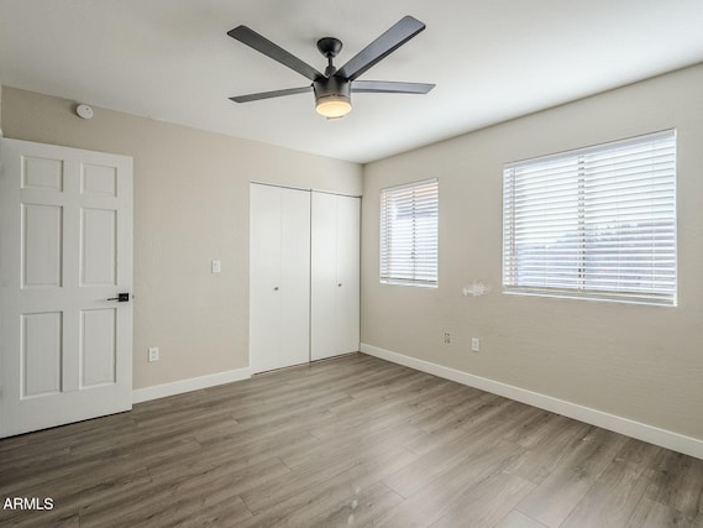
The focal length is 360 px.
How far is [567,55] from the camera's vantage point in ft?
7.28

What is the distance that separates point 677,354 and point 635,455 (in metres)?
0.74

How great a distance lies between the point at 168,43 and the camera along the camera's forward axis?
2198 millimetres

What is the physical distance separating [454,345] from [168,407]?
278 centimetres

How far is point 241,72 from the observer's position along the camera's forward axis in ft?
8.19

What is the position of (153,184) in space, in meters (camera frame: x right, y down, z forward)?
(-1.81, -0.72, 3.34)

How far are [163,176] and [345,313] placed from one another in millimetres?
2664

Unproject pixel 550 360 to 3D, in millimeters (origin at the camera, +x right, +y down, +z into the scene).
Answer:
(1702, 824, 3038)

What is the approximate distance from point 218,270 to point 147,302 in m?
0.70

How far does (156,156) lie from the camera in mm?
3353

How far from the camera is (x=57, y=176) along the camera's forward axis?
9.29 feet

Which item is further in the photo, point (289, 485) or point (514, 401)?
point (514, 401)

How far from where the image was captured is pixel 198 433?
8.91 ft

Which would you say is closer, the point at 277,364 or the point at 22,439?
the point at 22,439

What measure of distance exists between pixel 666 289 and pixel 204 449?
338 cm

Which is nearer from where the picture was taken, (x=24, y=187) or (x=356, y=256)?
(x=24, y=187)

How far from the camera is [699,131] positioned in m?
2.31

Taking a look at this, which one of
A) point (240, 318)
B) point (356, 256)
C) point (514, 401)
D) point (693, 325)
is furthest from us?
point (356, 256)

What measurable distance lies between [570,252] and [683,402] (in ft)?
4.09

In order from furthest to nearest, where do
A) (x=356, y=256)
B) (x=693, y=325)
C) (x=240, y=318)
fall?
(x=356, y=256) > (x=240, y=318) > (x=693, y=325)

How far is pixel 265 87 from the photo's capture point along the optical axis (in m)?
2.70

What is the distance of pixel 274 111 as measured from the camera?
3.13m

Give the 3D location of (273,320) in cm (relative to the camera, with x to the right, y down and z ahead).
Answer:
(-90, 66, 421)
